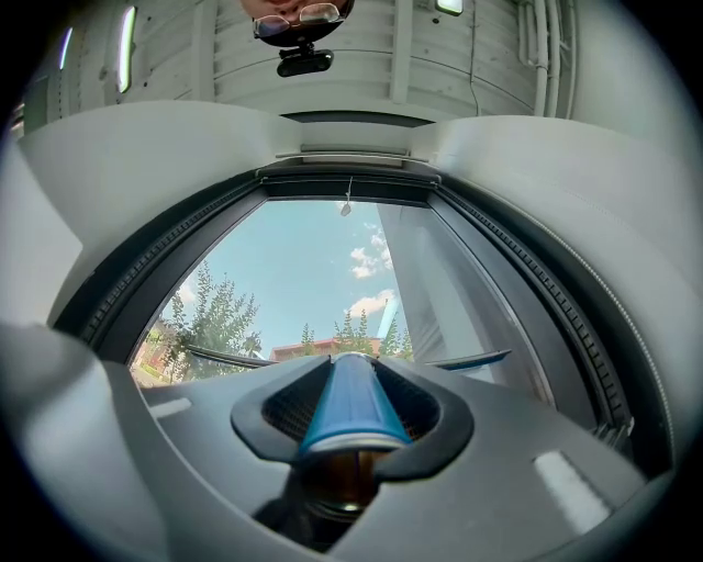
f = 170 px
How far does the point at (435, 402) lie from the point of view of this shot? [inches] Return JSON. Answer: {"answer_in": 2.2}
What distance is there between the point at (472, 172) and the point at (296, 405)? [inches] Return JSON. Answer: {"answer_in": 26.1}
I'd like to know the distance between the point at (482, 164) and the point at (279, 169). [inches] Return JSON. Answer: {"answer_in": 26.5}
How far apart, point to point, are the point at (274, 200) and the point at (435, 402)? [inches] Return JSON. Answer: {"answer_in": 28.7}
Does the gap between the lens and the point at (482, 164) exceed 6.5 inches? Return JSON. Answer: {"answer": true}
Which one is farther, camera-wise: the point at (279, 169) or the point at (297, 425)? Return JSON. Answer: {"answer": "point at (279, 169)"}
